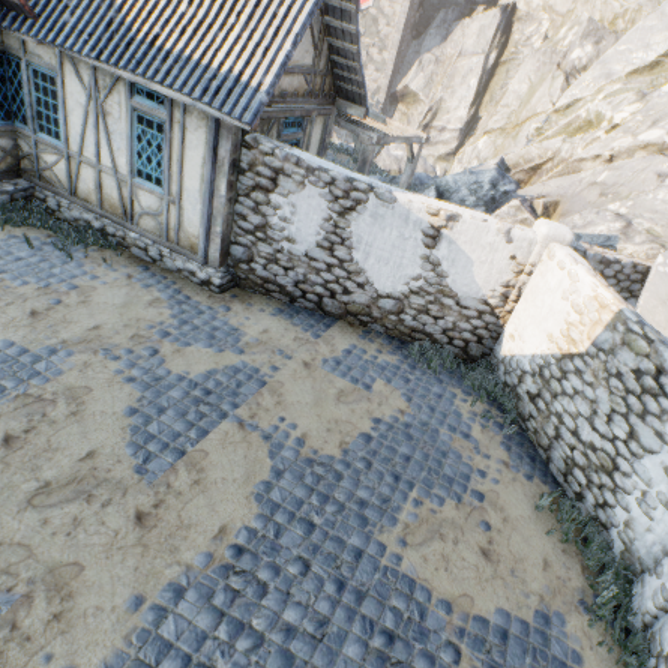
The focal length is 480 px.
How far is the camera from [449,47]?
122 ft

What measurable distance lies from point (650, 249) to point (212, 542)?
36.4 ft

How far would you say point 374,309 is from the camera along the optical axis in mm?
10364

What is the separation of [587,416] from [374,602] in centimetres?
456

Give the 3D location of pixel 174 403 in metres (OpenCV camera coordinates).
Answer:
(-2.34, 1.07, 7.45)

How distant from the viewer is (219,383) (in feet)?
26.3

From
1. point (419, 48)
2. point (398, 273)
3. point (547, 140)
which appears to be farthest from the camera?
point (419, 48)

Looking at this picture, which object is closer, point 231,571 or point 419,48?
point 231,571

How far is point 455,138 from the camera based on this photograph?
1366 inches

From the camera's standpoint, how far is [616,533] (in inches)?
259

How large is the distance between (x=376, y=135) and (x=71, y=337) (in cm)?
830

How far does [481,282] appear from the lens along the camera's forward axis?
31.2ft

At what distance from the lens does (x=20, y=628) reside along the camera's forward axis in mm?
4592

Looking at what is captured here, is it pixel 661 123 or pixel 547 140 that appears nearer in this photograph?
pixel 661 123

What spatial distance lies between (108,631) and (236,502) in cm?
191

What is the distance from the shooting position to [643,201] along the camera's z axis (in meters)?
12.2

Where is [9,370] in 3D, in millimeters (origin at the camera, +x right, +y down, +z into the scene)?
(-4531, 557, 7301)

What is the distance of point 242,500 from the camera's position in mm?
6232

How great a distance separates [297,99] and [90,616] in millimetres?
9815

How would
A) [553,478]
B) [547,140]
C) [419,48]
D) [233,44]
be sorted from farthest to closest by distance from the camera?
[419,48] → [547,140] → [233,44] → [553,478]

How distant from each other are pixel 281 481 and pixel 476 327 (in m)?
5.50

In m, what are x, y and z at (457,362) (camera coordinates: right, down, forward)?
(2.67, 0.64, 10.01)
